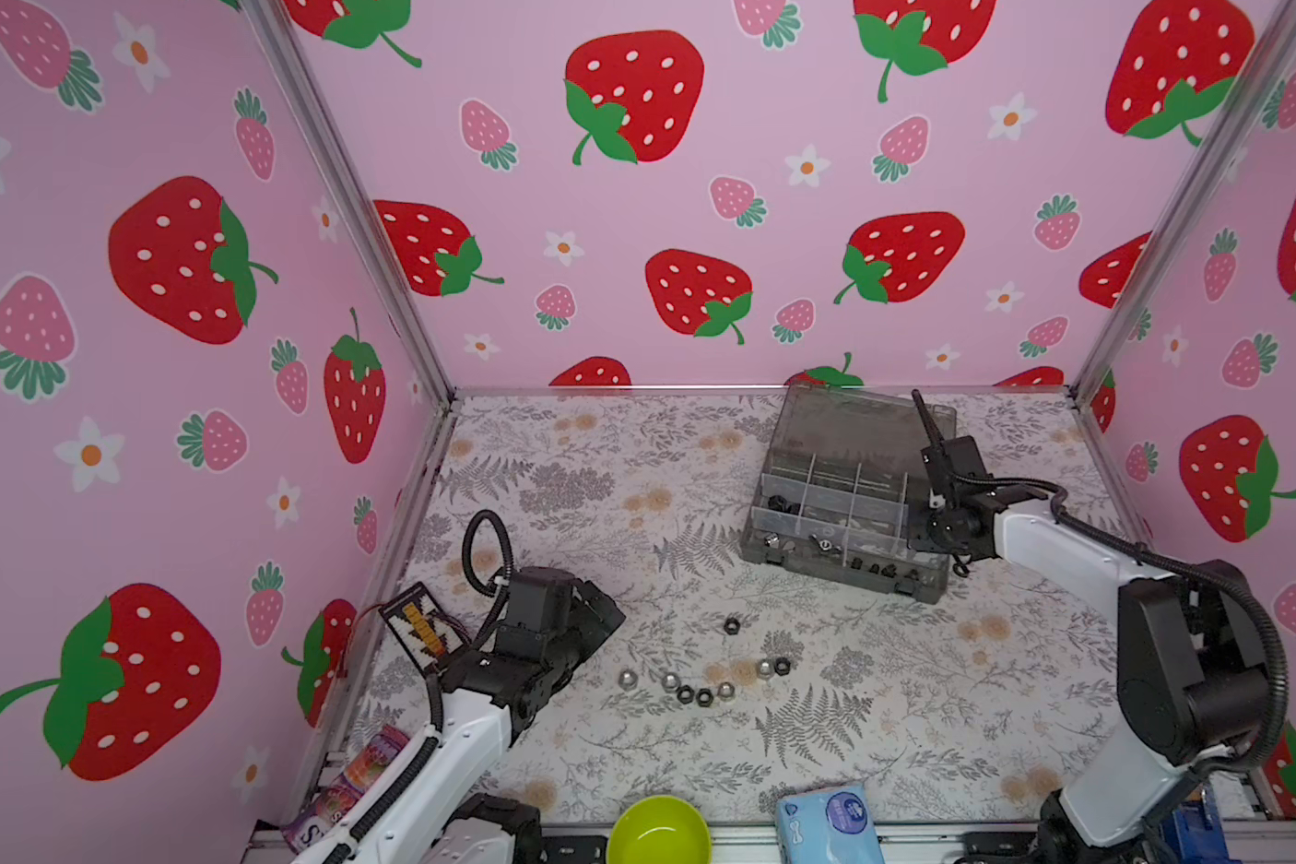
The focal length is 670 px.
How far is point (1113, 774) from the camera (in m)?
0.585
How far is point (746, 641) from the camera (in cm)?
92.9
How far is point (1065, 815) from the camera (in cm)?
65.9
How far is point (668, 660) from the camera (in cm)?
91.6
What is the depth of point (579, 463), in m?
1.133
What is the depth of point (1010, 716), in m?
0.867
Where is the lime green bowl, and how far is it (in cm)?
(658, 848), 76.0 cm
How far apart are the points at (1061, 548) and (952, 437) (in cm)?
57.1
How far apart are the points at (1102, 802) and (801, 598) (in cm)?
44.4
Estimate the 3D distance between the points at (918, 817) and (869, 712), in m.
0.129
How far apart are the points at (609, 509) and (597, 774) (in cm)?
39.4
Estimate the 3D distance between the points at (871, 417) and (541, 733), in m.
0.738
